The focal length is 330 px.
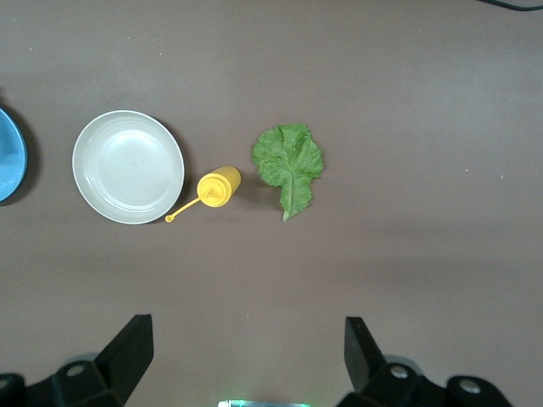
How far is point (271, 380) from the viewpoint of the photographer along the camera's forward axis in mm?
671

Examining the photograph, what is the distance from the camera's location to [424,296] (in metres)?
0.622

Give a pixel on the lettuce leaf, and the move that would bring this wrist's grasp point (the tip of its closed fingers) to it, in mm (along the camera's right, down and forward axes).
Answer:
[288,165], offset (37, -127, 403)

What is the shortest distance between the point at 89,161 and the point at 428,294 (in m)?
0.669

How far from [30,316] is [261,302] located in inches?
18.53

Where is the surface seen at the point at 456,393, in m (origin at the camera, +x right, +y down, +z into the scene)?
(0.053, 0.054, 0.094)

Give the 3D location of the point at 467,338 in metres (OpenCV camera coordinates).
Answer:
(0.379, 0.262, 0.637)

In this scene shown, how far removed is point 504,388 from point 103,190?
2.864ft

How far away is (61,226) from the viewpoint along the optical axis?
2.029ft

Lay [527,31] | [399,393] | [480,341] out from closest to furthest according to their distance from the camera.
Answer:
[399,393] → [527,31] → [480,341]

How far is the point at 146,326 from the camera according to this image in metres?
0.143

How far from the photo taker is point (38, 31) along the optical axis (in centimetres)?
55.0

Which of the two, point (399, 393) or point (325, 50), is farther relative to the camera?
point (325, 50)

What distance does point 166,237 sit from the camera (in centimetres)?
61.6

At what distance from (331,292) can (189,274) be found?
27.4cm

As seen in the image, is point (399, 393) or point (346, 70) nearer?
point (399, 393)

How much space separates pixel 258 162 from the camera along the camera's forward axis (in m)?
0.574

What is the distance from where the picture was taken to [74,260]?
0.632 metres
